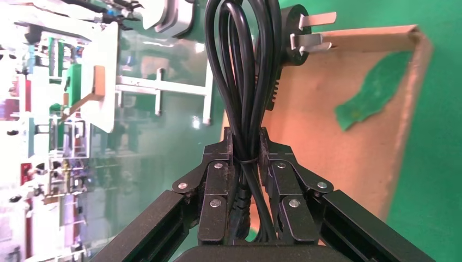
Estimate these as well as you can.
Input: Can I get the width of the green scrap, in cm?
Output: 3.4
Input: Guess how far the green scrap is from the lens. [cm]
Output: 25.0
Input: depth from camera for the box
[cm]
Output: 29.0
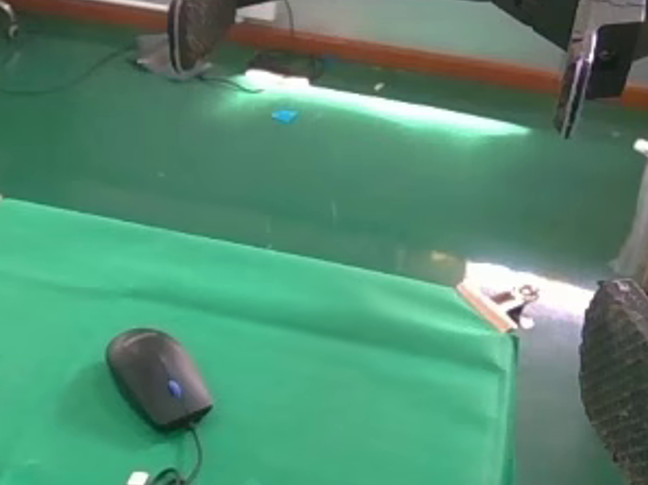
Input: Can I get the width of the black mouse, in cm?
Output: 5.9
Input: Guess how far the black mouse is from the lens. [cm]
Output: 70.4
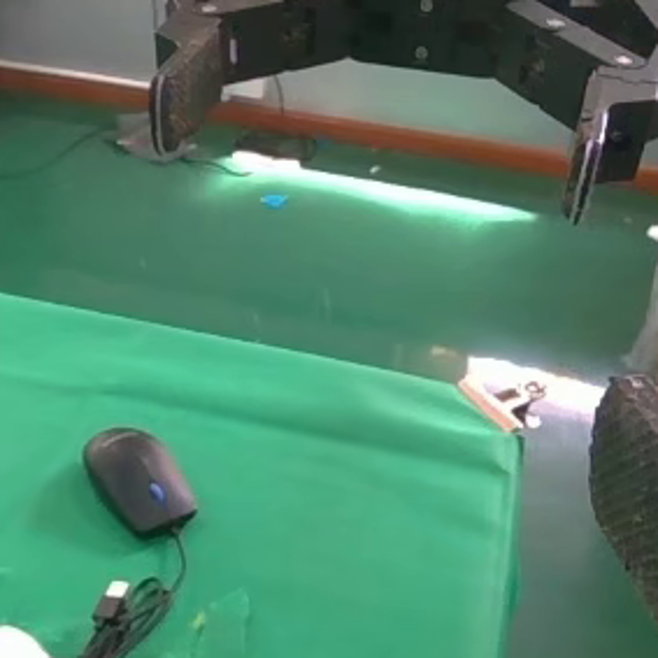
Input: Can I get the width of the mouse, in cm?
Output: 5.9
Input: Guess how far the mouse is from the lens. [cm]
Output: 70.8
